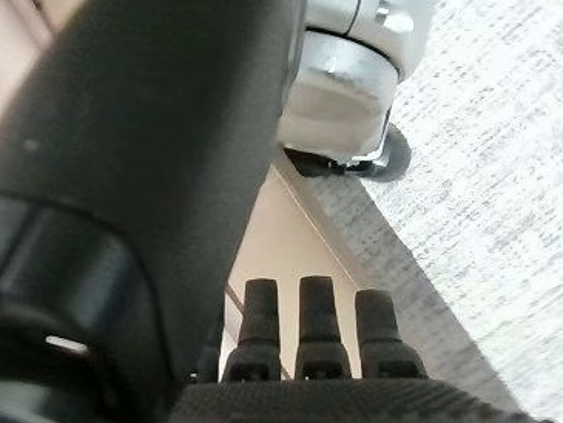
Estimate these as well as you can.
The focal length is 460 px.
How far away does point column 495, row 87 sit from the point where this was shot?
~498 millimetres
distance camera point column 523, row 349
~501 millimetres
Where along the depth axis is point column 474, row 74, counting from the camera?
~501 millimetres
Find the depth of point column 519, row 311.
~501 millimetres
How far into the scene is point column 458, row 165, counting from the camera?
~508 millimetres
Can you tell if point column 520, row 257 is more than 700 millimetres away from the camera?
No
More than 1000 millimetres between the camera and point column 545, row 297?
No
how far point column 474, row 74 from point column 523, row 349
~291 millimetres
